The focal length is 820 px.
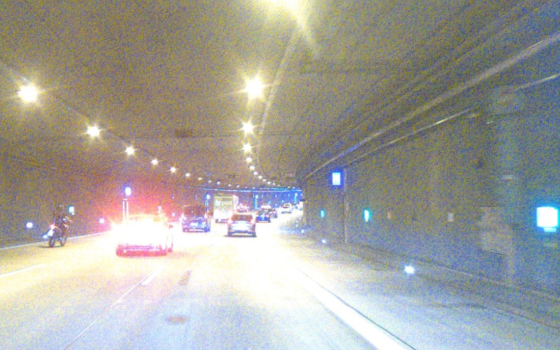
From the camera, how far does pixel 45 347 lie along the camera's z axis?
29.7ft

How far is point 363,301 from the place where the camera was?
14.6 meters

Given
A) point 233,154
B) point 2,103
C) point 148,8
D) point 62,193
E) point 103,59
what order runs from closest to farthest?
point 148,8
point 103,59
point 2,103
point 62,193
point 233,154

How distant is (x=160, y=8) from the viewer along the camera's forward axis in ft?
49.7

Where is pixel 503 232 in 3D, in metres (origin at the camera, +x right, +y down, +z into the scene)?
(4.52, 1.11, 17.01)

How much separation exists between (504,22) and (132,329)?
853 centimetres

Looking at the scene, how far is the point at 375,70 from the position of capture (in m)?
21.7

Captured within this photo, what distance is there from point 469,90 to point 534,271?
438 centimetres

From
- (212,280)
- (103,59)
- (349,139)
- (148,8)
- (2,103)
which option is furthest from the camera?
(349,139)

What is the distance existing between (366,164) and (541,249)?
1839 centimetres

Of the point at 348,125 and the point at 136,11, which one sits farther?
the point at 348,125

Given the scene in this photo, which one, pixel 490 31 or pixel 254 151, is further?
pixel 254 151

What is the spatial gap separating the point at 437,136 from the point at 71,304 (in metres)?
12.0

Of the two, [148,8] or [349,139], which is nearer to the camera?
[148,8]

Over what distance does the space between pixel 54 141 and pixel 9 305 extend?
27.1m

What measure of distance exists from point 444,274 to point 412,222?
5602mm

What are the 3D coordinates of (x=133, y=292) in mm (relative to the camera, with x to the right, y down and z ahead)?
(-2780, 2134, 15436)

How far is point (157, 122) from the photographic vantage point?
33.6 meters

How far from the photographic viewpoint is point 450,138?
20.7 meters

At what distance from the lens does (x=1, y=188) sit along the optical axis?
37.5 metres

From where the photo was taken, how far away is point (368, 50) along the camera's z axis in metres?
20.0

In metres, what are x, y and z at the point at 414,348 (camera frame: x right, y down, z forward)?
(1.55, 1.92, 9.60)

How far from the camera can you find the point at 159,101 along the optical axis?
27.4 m
